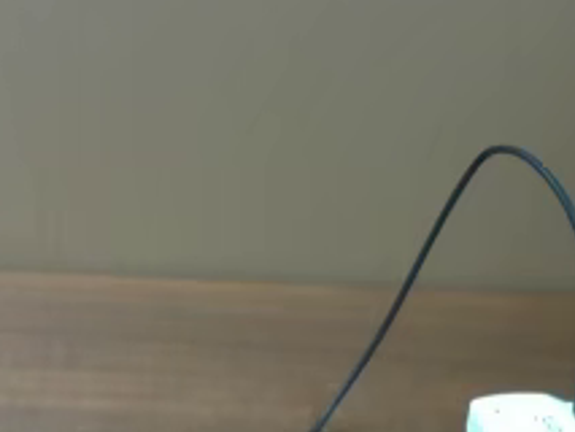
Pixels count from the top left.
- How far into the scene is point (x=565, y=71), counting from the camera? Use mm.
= 587
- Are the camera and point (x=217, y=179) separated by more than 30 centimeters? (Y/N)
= Y
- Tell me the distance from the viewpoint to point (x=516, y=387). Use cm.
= 50.3
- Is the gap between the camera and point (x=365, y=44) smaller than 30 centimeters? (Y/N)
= N
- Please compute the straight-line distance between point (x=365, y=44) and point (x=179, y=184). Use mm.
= 164
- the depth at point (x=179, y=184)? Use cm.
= 63.7
